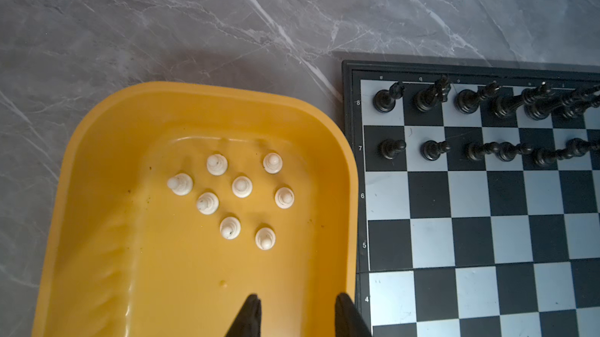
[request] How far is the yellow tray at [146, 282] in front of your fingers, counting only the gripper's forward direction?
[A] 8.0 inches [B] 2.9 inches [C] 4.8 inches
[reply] B
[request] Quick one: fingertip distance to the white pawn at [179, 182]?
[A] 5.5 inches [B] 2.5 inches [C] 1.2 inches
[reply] A
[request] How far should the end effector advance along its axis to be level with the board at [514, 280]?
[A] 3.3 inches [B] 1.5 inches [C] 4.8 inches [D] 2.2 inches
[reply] A
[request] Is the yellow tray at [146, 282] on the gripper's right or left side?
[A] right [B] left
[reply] B
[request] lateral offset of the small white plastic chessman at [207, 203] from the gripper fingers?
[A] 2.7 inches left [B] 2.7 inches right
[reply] A
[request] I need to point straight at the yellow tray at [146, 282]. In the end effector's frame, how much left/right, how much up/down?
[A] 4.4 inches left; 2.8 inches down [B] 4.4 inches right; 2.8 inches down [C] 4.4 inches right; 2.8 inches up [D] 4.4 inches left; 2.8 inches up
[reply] A
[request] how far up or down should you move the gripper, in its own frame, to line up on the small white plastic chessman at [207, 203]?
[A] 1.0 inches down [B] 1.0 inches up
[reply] A
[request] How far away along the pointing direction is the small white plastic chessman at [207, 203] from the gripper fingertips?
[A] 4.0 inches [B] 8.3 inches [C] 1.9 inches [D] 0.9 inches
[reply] A
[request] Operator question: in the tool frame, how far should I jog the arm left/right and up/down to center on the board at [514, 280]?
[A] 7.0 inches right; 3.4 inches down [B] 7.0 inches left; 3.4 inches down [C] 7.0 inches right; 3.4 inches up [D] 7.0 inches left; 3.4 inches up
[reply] A
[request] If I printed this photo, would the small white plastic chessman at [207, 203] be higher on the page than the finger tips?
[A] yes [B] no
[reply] A
